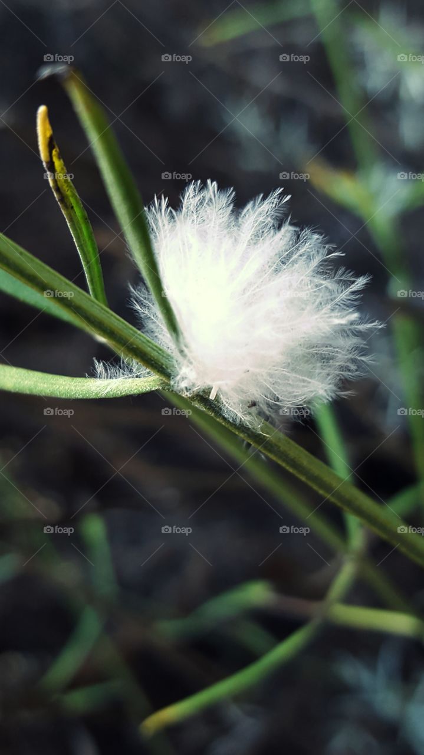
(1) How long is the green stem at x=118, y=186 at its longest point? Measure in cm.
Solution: 1.8 centimetres
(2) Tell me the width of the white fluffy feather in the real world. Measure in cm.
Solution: 2.0 centimetres
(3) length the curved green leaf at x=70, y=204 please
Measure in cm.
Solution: 1.4 centimetres
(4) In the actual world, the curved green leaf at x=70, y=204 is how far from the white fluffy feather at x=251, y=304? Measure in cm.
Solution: 1.7 centimetres
